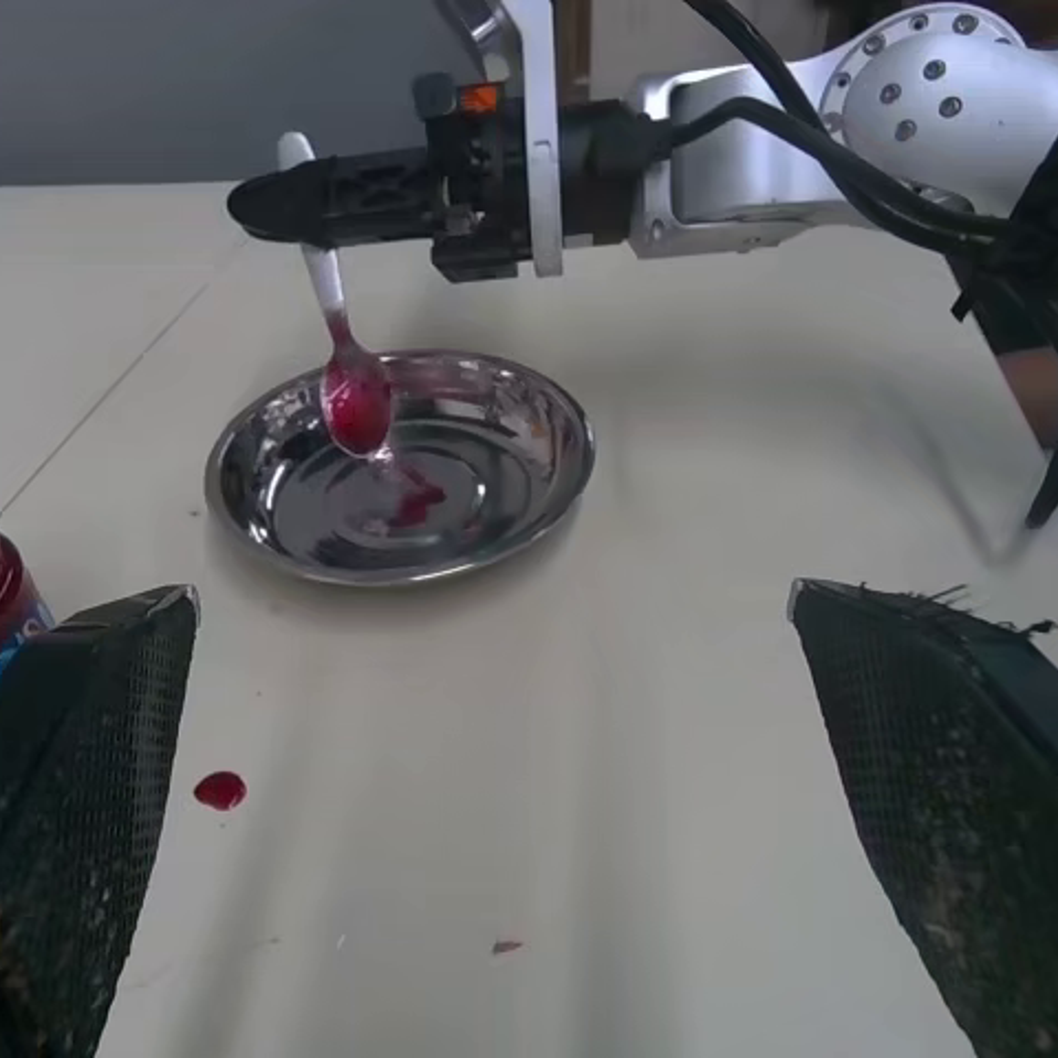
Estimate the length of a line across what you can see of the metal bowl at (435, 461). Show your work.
Real size ≈ 13.4 cm
Edges: (214, 511), (589, 427)
Size in pixels = √((589 - 214)² + (511 - 427)²) = 384 px
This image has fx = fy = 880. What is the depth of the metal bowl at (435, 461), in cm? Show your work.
Distance from the camera = focal length × real size / size in pixels = 880 × 13.4 / 384 = 30.7 cm
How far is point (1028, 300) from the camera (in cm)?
26.0
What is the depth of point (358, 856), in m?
0.221
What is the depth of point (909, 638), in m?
0.078
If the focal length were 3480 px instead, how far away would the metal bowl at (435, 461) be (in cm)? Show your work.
Distance from the camera = focal length × real size / size in pixels = 3480 × 13.4 / 384 = 121.4 cm
